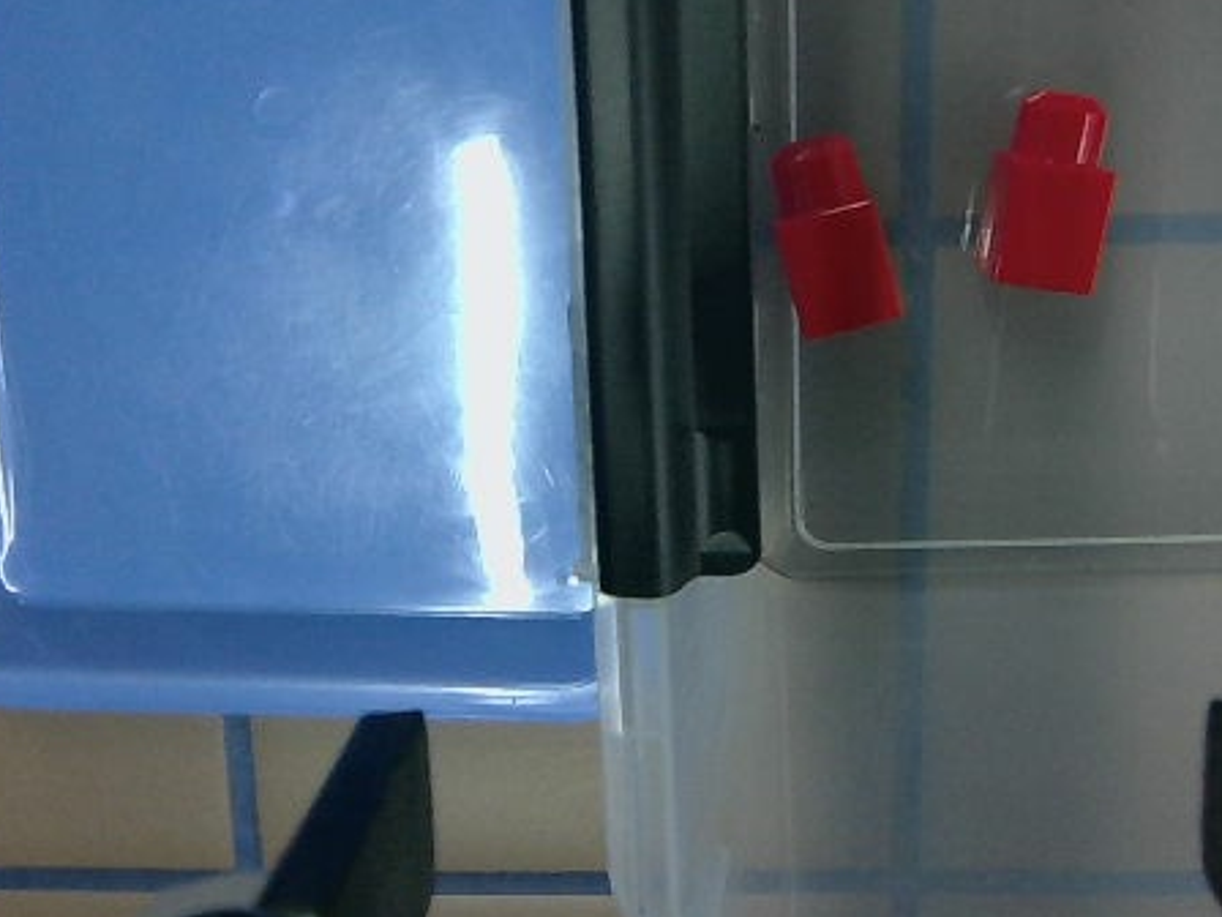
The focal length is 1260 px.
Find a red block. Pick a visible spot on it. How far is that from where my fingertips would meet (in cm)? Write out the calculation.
Where the fingertips would meet: pixel (809, 732), depth ≈ 16.0 cm
Red block: pixel (833, 246), depth ≈ 37.7 cm
Ahead = object depth - fingertip depth = 37.7 - 16.0 = 21.7 cm
Right of the fingertips ≈ 2.4 cm
Down from the fingertips ≈ -6.7 cm
Total distance = √(ahead² + right² + down²) = √(21.7² + 2.4² + (-6.7)²) = 22.8 cm
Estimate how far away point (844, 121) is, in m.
0.407
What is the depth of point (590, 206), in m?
0.237
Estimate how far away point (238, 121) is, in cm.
41.1
